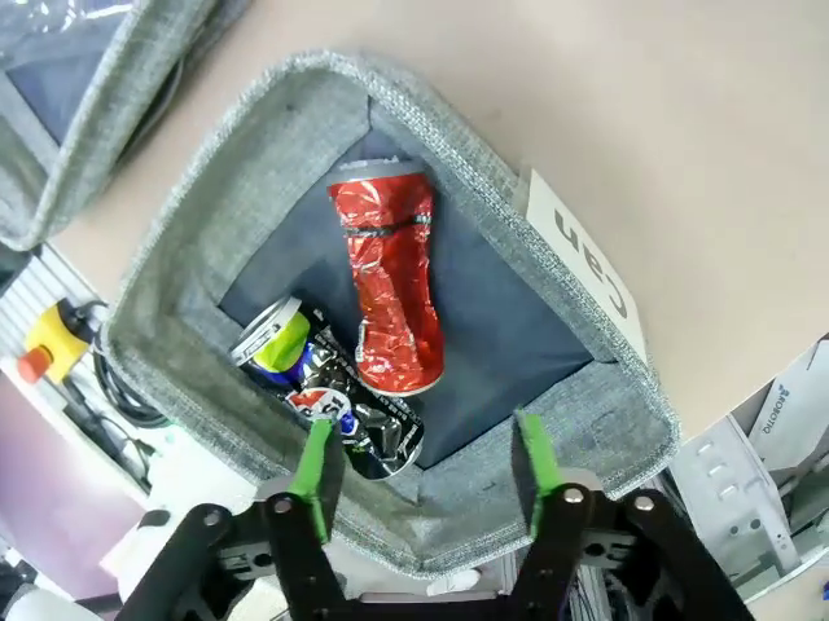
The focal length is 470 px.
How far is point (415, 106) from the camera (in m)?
0.161
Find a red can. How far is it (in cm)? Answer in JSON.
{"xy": [390, 280], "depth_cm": 24.1}
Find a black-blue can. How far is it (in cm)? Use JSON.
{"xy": [330, 395], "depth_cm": 27.0}
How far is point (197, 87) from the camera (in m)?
0.238
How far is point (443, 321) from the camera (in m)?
0.296
